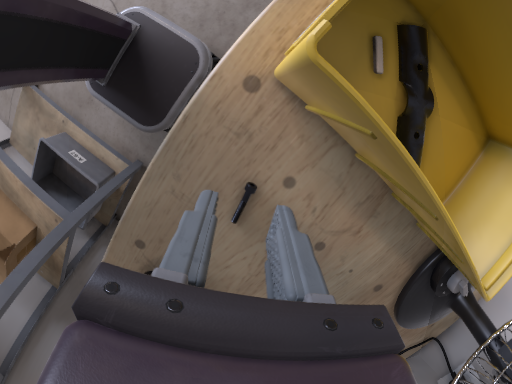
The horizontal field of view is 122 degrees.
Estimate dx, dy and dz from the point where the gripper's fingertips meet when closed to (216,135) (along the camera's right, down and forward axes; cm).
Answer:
(-2.3, -6.1, 3.4)

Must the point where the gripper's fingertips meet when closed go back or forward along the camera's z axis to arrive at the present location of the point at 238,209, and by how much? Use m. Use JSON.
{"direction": "forward", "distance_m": 0.055}

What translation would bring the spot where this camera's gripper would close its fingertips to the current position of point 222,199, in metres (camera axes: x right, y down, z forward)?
(-0.021, -0.009, 0.057)

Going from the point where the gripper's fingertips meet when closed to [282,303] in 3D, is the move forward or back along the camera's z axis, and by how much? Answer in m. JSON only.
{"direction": "back", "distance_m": 0.088}

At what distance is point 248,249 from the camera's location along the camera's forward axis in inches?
9.18

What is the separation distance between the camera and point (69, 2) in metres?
0.306

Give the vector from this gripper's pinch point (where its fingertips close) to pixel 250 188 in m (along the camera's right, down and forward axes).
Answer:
(0.004, -0.019, 0.043)

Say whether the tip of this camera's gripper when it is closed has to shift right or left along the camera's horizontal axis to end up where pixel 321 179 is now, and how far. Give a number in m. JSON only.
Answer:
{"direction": "right", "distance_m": 0.065}

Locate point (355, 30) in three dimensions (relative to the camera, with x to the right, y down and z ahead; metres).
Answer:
(0.078, -0.127, 0.148)

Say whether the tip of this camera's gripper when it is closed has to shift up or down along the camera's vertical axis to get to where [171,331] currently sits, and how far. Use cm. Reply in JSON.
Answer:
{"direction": "down", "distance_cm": 1.6}

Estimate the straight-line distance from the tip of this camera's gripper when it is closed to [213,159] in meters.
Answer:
0.066

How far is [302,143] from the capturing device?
0.191m

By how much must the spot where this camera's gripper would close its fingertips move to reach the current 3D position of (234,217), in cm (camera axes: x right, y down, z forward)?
(-1.1, 0.6, 5.9)

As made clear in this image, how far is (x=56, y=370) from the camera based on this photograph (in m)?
0.026

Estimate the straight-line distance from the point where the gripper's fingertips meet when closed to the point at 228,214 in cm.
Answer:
6.6

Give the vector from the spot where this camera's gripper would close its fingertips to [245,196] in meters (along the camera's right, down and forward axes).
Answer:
(-0.001, -0.012, 0.049)

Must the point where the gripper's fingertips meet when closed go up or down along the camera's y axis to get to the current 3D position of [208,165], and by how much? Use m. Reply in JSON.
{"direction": "up", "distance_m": 0.038}

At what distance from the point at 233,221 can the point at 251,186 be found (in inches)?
1.53
